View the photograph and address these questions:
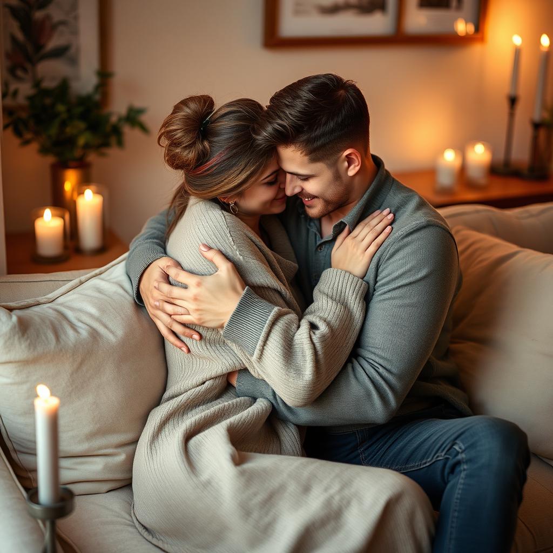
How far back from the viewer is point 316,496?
46.9 inches

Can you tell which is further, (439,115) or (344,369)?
(439,115)

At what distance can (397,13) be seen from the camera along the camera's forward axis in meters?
2.63

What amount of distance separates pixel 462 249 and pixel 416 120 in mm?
1244

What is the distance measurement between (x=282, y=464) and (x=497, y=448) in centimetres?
38

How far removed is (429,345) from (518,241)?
0.74 metres

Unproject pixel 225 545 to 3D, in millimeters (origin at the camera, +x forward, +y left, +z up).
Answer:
(1202, 88, -464)

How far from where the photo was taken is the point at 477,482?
4.00 feet

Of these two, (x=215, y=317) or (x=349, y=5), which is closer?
(x=215, y=317)

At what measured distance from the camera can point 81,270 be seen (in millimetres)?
1812

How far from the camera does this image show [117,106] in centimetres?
228

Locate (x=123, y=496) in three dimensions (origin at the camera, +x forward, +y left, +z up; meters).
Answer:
(1.39, 0.30, -0.44)

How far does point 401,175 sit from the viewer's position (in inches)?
114

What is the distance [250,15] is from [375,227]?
1271 mm

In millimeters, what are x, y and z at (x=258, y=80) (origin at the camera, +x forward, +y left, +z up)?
(2475, 64, 698)

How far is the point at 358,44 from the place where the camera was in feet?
8.52

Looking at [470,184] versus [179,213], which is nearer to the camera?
[179,213]

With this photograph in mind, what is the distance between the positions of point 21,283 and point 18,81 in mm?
861

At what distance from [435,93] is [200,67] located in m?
1.06

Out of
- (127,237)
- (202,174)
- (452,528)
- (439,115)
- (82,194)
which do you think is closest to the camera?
(452,528)

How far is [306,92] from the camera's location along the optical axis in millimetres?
1395

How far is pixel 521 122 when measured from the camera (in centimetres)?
320

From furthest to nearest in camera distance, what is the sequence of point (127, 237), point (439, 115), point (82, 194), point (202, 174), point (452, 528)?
point (439, 115), point (127, 237), point (82, 194), point (202, 174), point (452, 528)
